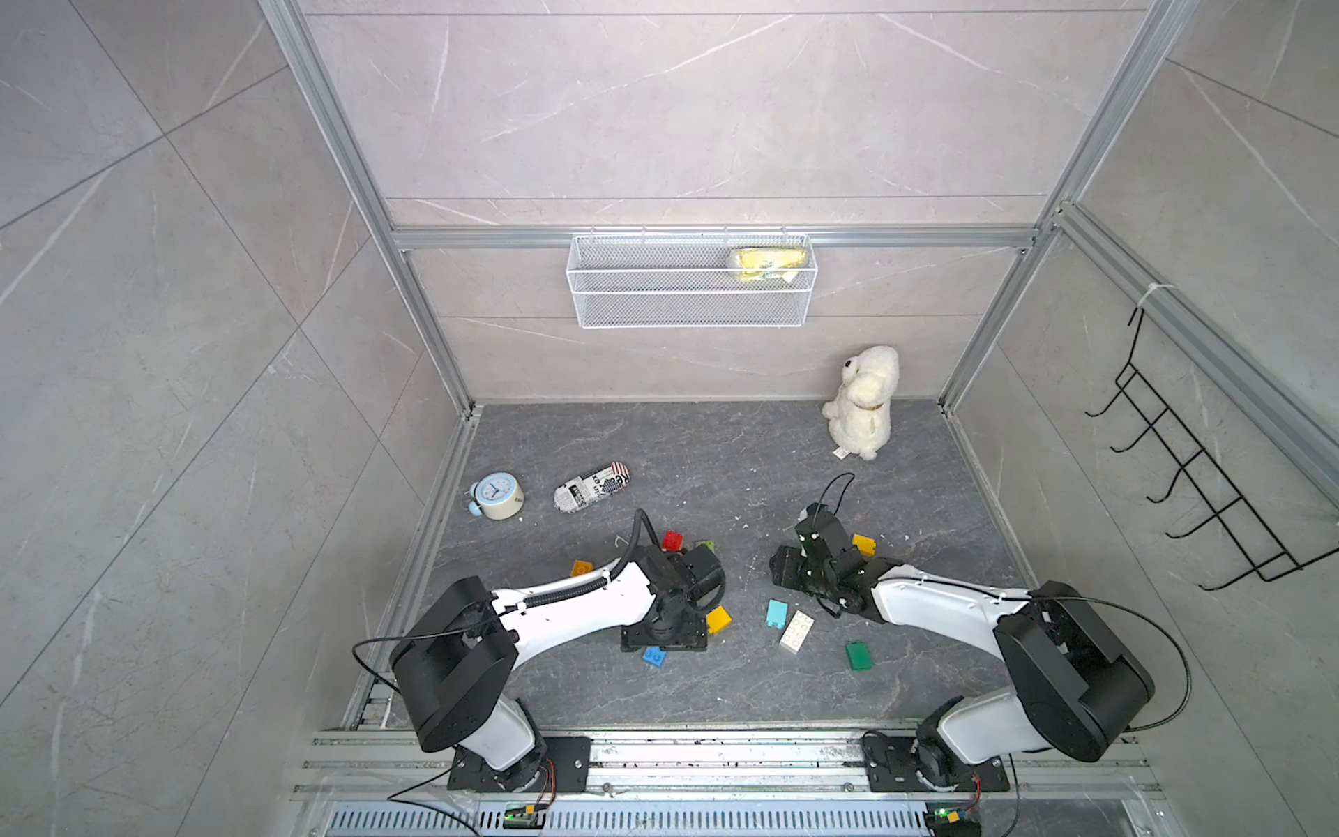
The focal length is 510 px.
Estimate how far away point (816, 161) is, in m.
0.846
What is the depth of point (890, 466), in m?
1.110
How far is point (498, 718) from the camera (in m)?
0.540
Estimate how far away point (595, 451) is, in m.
1.141
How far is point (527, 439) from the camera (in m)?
1.166
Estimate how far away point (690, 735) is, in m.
0.784
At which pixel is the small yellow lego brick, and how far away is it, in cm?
(866, 545), 97.8 cm
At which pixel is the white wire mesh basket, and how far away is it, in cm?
(727, 280), 91.8 cm
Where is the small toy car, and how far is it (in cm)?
(579, 492), 102.6 cm
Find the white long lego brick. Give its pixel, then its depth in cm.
(793, 637), 85.5 cm
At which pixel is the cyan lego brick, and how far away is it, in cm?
(777, 611), 89.2 cm
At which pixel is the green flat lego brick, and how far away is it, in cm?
(858, 653), 84.4 cm
